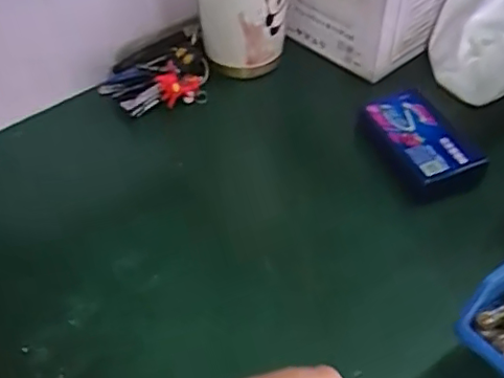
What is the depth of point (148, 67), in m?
0.480
